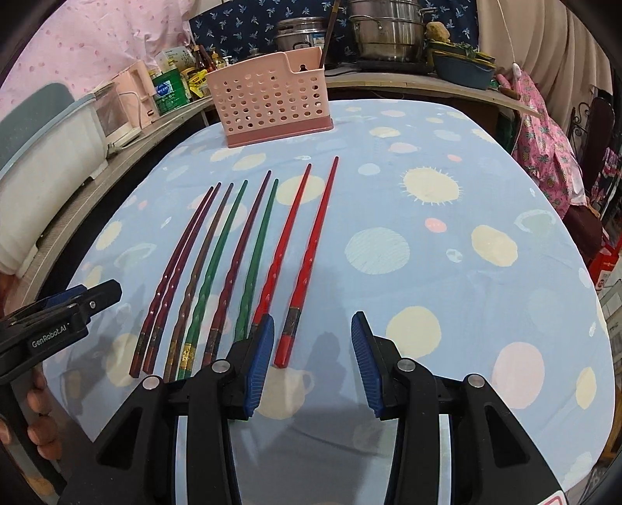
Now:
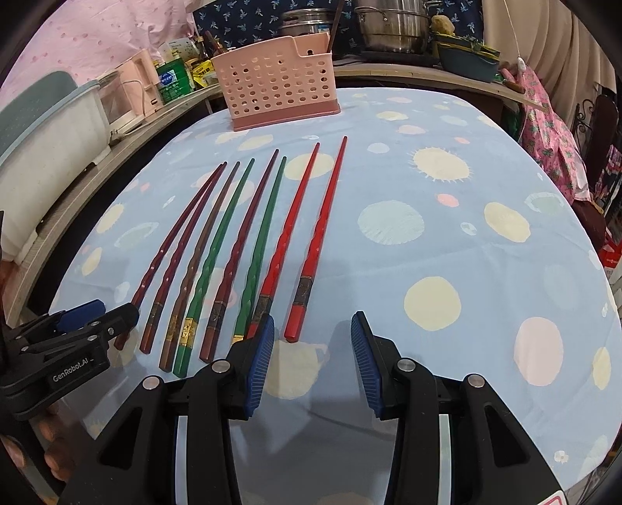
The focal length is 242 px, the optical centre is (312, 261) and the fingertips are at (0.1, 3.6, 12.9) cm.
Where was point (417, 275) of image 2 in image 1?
[401, 304]
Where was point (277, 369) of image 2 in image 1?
[269, 392]
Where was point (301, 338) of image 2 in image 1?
[289, 365]
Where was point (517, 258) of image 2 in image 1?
[502, 285]
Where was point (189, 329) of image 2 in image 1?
[188, 354]
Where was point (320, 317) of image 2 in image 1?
[307, 346]
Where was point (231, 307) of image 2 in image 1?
[226, 334]
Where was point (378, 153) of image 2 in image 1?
[369, 175]
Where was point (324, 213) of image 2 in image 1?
[312, 243]
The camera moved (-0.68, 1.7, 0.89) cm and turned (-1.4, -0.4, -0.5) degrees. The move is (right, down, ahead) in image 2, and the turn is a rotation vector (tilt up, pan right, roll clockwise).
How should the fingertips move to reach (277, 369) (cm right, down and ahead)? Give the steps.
Match in image 1: (269, 392)
Lens distortion: too large to triangulate
Depth: about 11.9 cm
Right of the camera: about -1.9 cm
Down from the camera: about 5.8 cm
From the fingertips = (right, down, depth) - fingertips = (-1.9, 5.8, 11.9) - (0.1, 3.6, 12.9) = (-2.0, 2.2, -1.0) cm
Would the fingertips close on that exact spot? no
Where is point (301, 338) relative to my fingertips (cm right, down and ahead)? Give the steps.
Match in image 1: (289, 365)
Lens distortion: too large to triangulate
Depth: about 12.8 cm
Right of the camera: about -0.6 cm
Down from the camera: about 4.3 cm
From the fingertips = (right, down, depth) - fingertips = (-0.6, 4.3, 12.8) - (0.1, 3.6, 12.9) = (-0.7, 0.7, -0.1) cm
Would the fingertips close on that exact spot? yes
